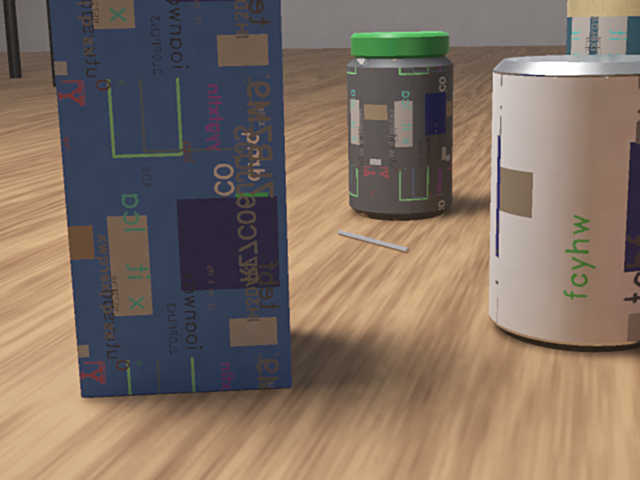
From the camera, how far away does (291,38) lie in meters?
3.95

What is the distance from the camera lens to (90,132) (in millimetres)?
323

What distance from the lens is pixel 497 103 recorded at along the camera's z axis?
0.38 meters

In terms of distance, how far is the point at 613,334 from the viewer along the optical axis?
14.67 inches

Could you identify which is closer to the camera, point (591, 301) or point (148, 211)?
point (148, 211)

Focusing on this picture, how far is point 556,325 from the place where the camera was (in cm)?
37.6

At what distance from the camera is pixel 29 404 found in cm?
33.9

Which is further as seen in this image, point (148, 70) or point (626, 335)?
point (626, 335)

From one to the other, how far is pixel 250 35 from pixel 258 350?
108 mm

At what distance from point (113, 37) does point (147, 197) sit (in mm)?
53

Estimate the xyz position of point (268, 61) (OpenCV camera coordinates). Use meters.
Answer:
(-0.017, -0.058, 0.322)

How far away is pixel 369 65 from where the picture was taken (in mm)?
606

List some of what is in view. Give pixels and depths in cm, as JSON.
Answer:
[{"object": "jar", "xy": [400, 125], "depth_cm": 60.6}]

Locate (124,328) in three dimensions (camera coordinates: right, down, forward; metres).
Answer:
(-0.067, 0.030, 0.338)

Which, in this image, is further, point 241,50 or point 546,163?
point 546,163

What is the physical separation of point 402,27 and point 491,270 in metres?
3.53

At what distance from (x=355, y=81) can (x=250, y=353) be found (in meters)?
0.31

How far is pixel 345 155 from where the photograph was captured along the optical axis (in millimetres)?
922
